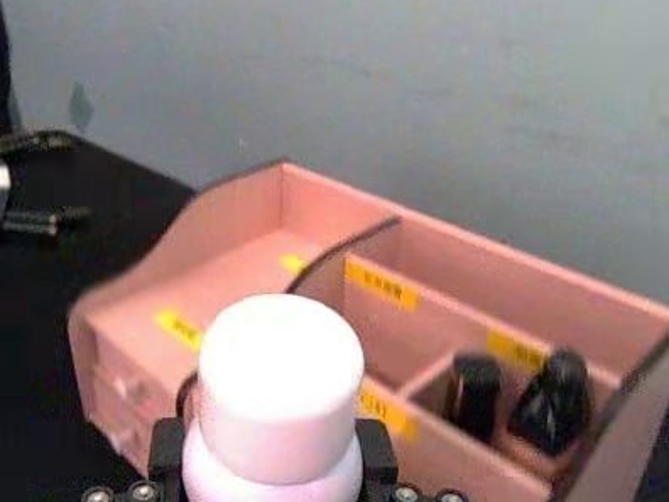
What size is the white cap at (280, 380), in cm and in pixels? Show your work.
Actual size ≈ 3.7 cm
Edge pixels: (277, 484), (283, 295)
Size in the image = √((283 - 277)² + (484 - 295)²) = 189 px
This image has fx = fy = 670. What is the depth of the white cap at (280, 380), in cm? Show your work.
Depth = focal length · actual size / size in the image = 670 · 3.7 / 189 = 13.1 cm
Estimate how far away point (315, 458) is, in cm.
12.5
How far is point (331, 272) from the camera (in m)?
0.385
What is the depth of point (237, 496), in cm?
12.9
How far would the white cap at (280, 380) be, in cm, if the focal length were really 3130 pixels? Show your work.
Depth = focal length · actual size / size in the image = 3130 · 3.7 / 189 = 61.3 cm
